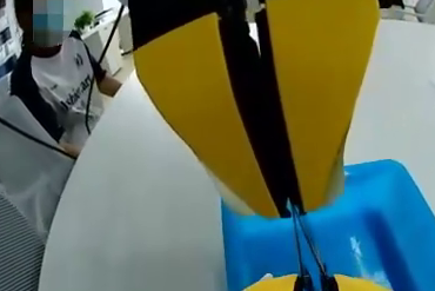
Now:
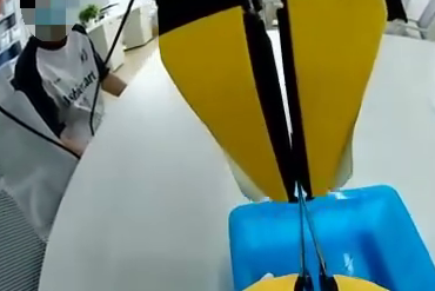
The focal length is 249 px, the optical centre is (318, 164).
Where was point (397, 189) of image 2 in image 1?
[405, 163]
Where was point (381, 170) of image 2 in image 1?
[386, 145]
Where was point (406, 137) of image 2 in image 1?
[410, 115]
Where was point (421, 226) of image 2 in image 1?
[431, 204]
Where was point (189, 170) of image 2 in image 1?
[188, 159]
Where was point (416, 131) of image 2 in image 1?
[420, 109]
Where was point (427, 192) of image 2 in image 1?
out of view
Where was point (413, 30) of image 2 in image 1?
[410, 15]
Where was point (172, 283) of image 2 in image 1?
[172, 276]
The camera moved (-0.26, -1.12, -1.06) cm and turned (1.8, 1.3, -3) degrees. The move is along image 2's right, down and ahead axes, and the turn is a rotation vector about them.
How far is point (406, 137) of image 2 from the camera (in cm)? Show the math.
Match in image 1: (410, 115)
Lens distortion: too large to triangulate
Depth by eye ≈ 32.2 cm
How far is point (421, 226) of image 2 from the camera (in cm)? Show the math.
Match in image 1: (431, 204)
Lens distortion: too large to triangulate
Depth by eye ≈ 22.1 cm
